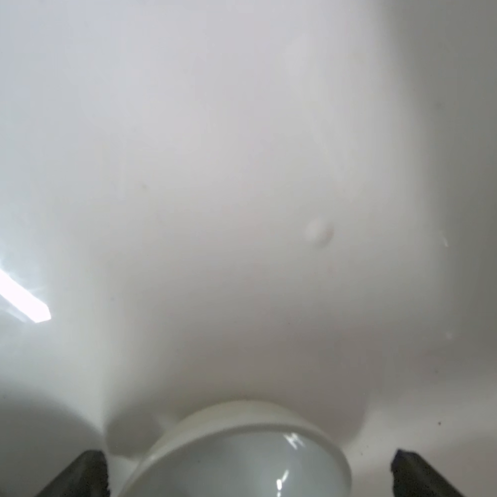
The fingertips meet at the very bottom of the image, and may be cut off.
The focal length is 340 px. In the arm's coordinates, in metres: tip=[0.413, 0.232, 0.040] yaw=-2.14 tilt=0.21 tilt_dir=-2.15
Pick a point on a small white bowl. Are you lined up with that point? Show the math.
Small white bowl: at (236, 491)
Where the gripper would land: (245, 465)
Offset right in the picture ≈ -0.003 m
Offset up in the picture ≈ -0.010 m
Picture right, in the arm's axes = (cos(yaw), sin(yaw)) = (cos(-2.14), sin(-2.14)) = (-0.539, -0.842)
Picture up, in the arm's axes = (-sin(yaw), cos(yaw)) = (0.842, -0.539)
Move = offset right * picture right + offset up * picture up = -0.003 * (-0.539, -0.842) + (-0.010) * (0.842, -0.539) = (-0.007, 0.008) m
Goal = tip + move = (0.413, 0.232) + (-0.007, 0.008) = (0.406, 0.240) m
Length of the move = sqrt((-0.007)^2 + 0.008^2) = 0.011 m
Lined up (within 0.02 m)? 0.011 < 0.02, so yes
